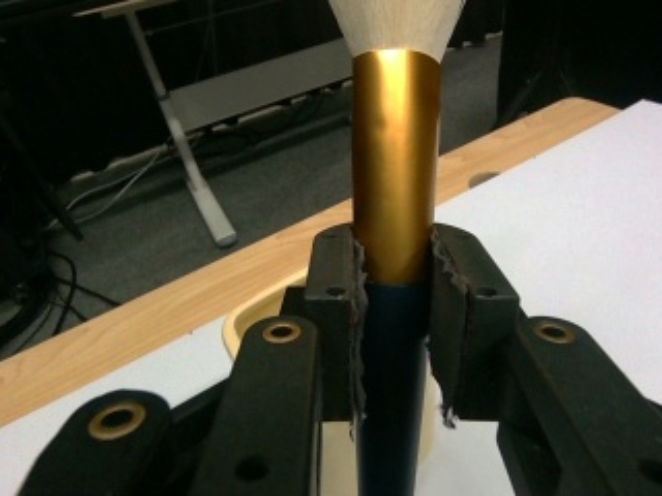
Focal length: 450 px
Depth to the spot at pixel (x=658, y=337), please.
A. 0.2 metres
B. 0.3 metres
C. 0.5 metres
B.
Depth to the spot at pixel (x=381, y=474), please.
0.1 metres
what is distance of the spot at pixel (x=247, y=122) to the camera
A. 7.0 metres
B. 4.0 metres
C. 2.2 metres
C.
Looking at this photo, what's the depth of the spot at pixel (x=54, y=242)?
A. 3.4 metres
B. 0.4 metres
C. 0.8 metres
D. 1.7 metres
D.
